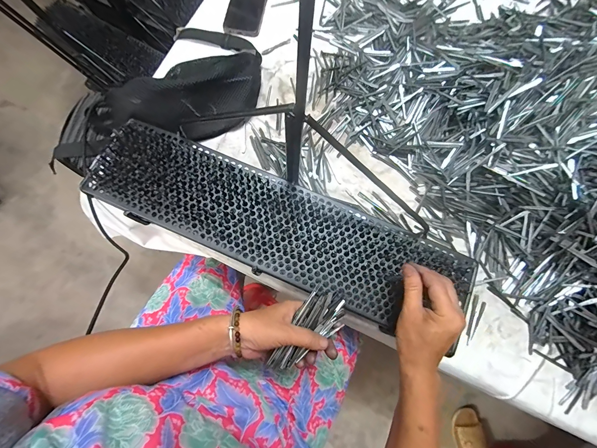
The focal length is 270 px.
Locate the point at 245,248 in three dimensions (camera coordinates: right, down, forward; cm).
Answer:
(-7.8, 3.6, 39.3)

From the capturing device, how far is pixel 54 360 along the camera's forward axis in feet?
0.915

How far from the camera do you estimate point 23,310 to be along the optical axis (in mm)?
1009

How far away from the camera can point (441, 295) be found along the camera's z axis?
307 mm

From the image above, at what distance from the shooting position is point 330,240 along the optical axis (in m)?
0.395

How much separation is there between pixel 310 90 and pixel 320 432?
619 millimetres

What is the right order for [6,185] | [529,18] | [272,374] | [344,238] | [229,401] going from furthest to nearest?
[6,185] → [529,18] → [272,374] → [344,238] → [229,401]

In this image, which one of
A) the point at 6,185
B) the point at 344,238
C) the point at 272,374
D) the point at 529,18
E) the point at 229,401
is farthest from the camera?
the point at 6,185

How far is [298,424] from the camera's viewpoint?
0.427 meters

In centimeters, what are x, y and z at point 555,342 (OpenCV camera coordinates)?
(41.3, 19.1, 43.4)

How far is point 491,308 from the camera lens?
449 mm

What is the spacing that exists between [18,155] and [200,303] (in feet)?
4.166

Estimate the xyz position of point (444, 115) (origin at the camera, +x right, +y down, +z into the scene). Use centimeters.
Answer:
(28.3, -21.1, 52.1)

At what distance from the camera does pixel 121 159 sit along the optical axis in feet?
1.340

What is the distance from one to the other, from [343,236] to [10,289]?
51.48 inches

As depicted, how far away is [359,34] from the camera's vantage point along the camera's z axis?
1.892 ft

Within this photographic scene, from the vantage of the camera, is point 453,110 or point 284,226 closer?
point 284,226

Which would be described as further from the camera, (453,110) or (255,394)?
(453,110)

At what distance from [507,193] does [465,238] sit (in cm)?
10.8

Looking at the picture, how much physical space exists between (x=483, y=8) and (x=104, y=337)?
0.921 metres

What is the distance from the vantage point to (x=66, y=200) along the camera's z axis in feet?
3.493

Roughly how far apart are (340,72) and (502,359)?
1.927 feet

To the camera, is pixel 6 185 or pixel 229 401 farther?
pixel 6 185
